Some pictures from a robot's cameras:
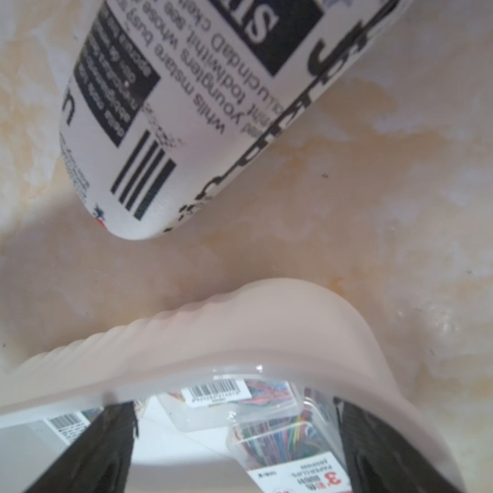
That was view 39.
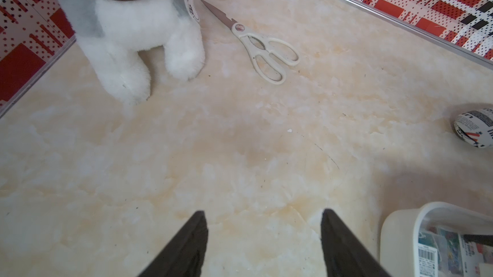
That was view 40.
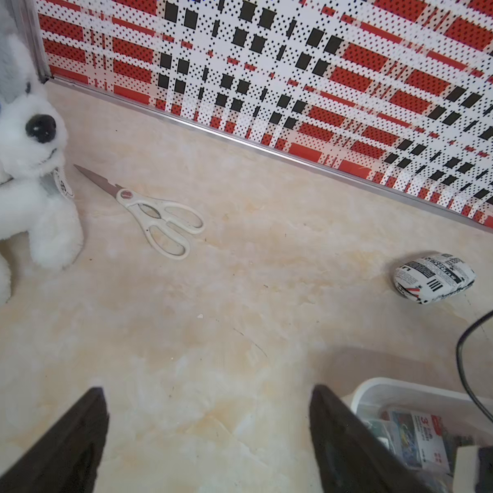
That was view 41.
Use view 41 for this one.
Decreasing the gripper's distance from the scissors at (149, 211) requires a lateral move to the left.
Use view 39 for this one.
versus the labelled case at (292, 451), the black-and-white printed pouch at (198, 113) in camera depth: closer
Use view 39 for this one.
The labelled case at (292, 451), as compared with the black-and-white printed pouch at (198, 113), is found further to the right in the image.
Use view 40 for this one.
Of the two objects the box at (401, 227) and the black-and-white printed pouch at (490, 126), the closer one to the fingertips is the box.
